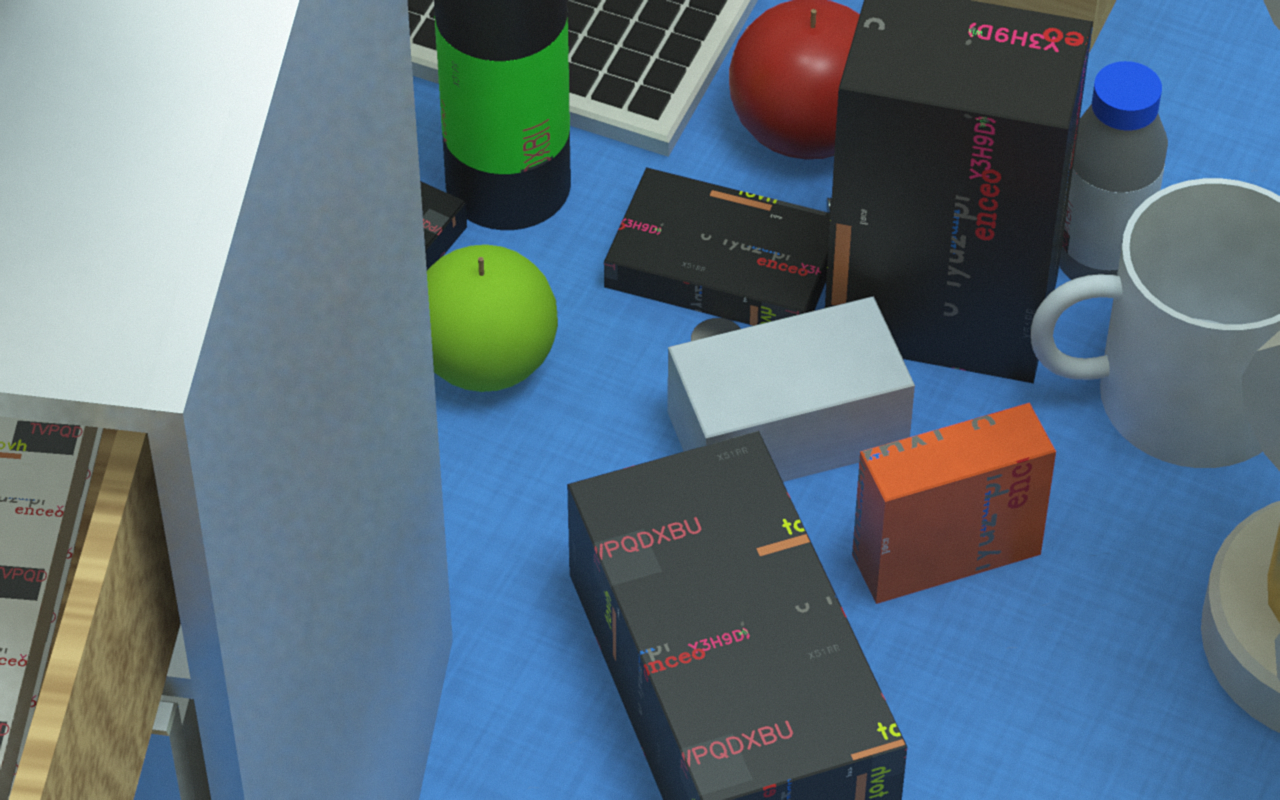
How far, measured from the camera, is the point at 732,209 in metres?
1.689

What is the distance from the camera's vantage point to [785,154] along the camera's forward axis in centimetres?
171.6

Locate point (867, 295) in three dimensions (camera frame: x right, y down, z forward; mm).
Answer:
(102, -47, 1629)

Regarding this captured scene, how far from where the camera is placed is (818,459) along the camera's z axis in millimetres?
1610

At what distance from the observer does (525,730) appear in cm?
153.4

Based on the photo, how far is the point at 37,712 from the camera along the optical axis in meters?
0.950

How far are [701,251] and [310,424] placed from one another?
535 millimetres

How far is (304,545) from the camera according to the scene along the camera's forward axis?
117.4 cm

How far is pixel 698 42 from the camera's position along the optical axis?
5.776ft

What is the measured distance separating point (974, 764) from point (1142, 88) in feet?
1.031

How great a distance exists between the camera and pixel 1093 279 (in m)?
1.577

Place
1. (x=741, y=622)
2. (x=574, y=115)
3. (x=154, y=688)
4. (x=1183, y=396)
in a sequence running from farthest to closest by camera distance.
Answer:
(x=574, y=115) > (x=1183, y=396) > (x=741, y=622) > (x=154, y=688)

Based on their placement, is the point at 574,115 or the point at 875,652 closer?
the point at 875,652

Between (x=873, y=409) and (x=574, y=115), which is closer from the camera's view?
(x=873, y=409)

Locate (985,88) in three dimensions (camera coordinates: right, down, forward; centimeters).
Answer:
(14.6, -13.2, 152.9)

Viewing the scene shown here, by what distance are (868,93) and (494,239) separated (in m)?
0.247

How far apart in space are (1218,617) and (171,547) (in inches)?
25.11
